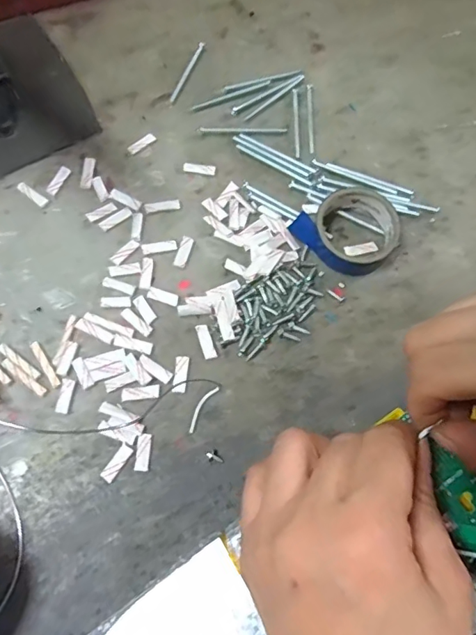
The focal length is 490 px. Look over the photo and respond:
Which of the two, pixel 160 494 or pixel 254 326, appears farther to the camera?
pixel 254 326

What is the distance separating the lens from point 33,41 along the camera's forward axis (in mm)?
374

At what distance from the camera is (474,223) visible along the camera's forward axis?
0.330 metres

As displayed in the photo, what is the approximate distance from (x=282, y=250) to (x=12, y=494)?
20.5cm

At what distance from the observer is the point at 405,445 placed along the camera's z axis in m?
0.181

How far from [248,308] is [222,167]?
10.9cm

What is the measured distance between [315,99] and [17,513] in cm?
33.3

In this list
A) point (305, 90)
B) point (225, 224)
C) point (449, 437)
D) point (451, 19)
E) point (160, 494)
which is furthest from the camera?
point (451, 19)

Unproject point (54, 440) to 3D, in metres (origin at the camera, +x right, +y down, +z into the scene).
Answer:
(-0.098, 0.066, 0.262)

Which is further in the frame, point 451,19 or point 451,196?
point 451,19

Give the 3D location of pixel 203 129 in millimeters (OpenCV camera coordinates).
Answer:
(-24, -133, 347)

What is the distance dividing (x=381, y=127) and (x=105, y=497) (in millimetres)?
310

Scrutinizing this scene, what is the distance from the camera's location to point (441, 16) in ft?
1.340

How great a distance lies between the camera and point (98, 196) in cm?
32.2

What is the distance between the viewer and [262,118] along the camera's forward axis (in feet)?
1.161

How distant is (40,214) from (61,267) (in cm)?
4.3

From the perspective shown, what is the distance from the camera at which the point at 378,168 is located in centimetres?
34.4

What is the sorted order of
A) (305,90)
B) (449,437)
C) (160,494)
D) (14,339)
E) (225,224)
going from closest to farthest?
(449,437), (160,494), (14,339), (225,224), (305,90)

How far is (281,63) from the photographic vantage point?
0.381 metres

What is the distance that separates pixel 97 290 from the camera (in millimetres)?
296

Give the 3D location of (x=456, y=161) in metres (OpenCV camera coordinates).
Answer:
(0.155, -0.111, 0.349)

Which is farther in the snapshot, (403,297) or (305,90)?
(305,90)

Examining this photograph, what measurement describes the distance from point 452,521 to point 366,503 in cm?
9.4
